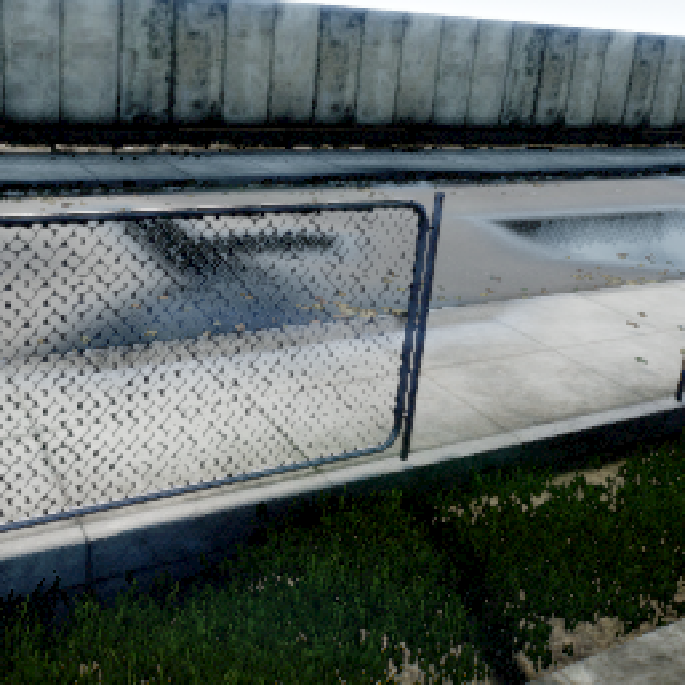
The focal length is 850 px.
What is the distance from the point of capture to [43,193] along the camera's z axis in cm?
1475

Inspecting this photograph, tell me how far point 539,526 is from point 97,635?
326cm

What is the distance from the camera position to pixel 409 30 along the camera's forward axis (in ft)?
69.0

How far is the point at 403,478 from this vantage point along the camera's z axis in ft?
22.9

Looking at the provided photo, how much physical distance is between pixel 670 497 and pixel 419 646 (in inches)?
114

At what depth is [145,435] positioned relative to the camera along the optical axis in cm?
696

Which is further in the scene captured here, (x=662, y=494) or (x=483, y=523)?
(x=662, y=494)

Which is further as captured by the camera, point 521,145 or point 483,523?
point 521,145

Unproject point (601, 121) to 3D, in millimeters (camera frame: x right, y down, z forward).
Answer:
(7796, -6839, 25750)

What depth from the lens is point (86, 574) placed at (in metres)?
5.73

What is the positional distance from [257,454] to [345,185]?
12.4 meters

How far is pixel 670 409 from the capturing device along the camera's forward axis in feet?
28.1

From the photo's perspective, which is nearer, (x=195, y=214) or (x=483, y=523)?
(x=195, y=214)

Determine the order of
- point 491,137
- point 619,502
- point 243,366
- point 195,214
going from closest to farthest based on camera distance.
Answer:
point 195,214 < point 619,502 < point 243,366 < point 491,137

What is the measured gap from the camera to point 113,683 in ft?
15.4

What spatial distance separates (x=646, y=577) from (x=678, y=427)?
2.92 metres

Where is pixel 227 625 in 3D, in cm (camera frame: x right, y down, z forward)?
(-70, 165, 529)

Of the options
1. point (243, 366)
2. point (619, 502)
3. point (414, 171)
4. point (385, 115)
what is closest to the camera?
point (619, 502)

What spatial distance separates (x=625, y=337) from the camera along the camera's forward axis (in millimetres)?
10341

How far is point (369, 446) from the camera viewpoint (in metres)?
6.82

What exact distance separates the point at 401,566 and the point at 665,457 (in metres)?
3.23

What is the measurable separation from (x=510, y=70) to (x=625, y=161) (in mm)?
4033

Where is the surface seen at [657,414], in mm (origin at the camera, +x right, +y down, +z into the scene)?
(2989, 630, 8479)
